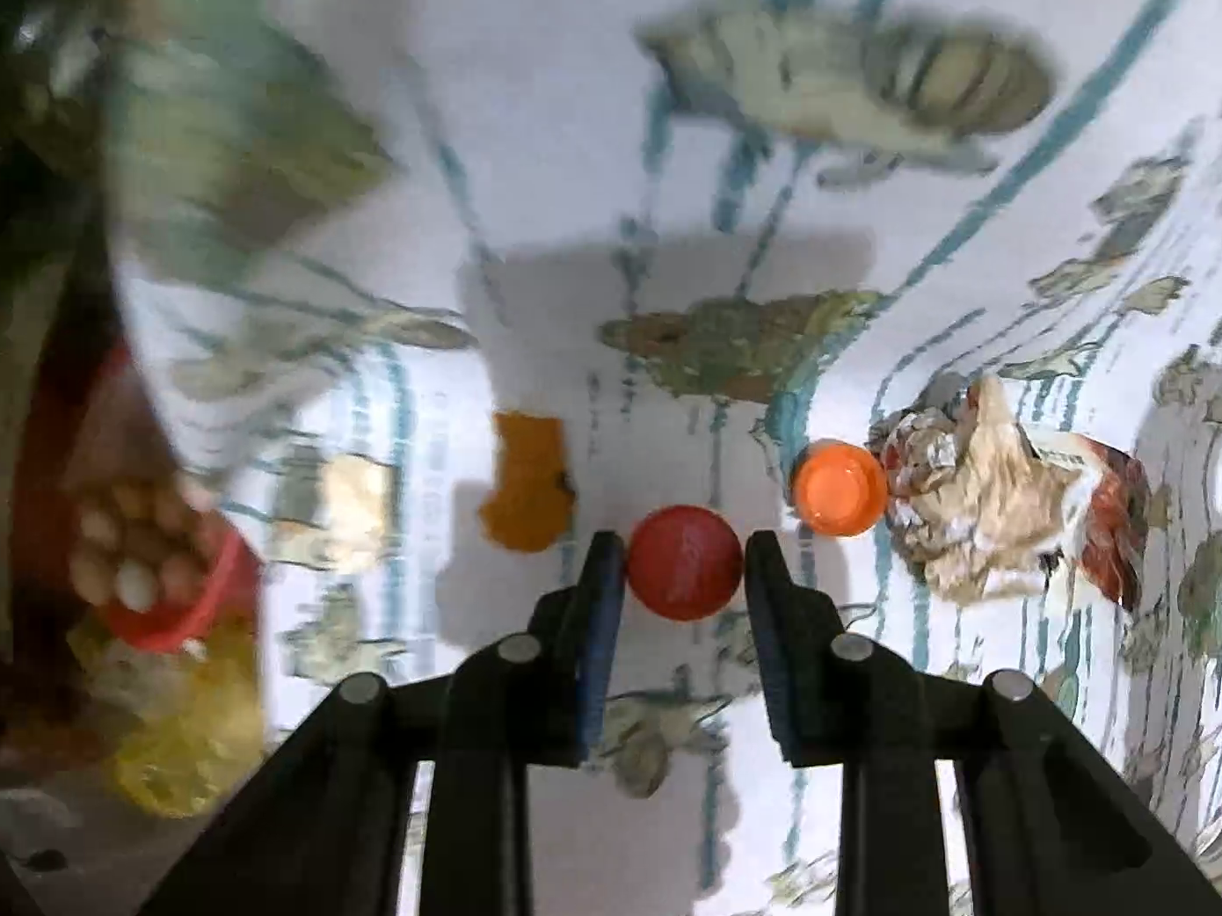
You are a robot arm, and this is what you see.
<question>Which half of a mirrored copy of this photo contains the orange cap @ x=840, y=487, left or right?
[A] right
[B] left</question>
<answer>[B]</answer>
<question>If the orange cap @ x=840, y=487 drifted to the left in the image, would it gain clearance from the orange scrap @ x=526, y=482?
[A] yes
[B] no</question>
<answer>[B]</answer>
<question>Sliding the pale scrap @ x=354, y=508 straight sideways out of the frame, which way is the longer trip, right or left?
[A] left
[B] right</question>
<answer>[B]</answer>
